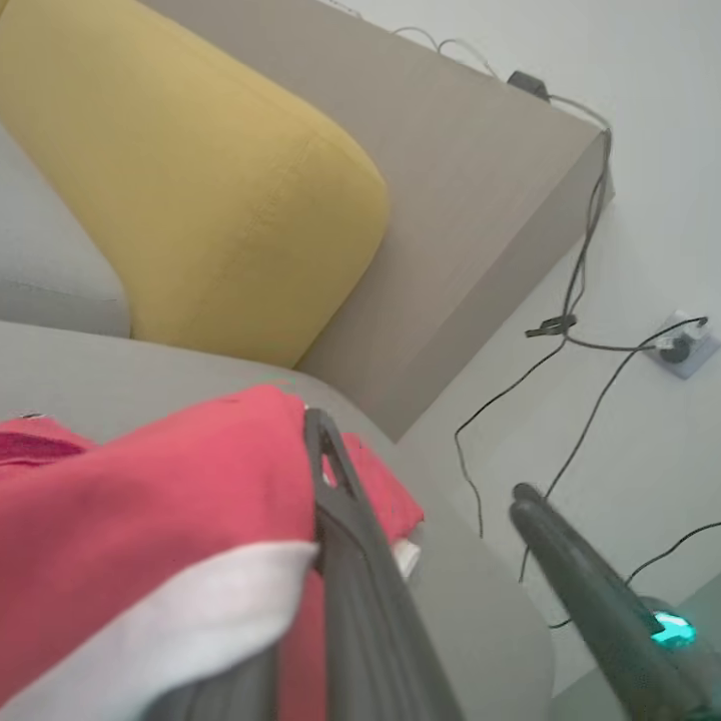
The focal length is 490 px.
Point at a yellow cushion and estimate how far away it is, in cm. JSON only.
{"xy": [221, 188], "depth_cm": 63.9}
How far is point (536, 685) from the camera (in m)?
0.47
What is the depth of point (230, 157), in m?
0.64
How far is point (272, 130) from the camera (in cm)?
64.2
